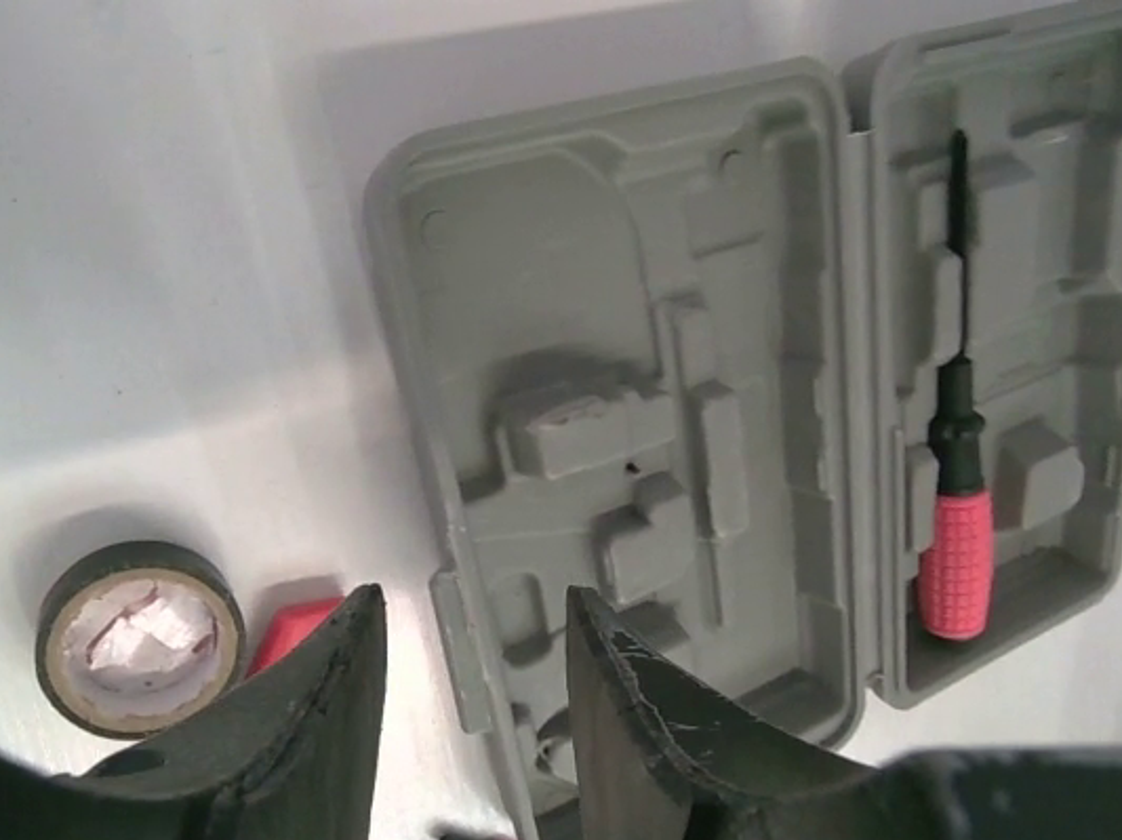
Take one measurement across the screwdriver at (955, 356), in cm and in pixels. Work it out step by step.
Actual span ≈ 15.9 cm
Edges: (955, 131), (955, 638)
Apparent span = 638 − 131 = 507 px
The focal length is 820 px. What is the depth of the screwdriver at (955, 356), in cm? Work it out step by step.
Distance from the camera = focal length × actual span ÷ apparent span = 820 × 15.9 ÷ 507 = 25.7 cm
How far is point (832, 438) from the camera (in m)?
0.23
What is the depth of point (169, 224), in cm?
16.4
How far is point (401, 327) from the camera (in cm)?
16.9
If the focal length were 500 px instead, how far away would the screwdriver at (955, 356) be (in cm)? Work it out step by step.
Distance from the camera = focal length × actual span ÷ apparent span = 500 × 15.9 ÷ 507 = 15.7 cm
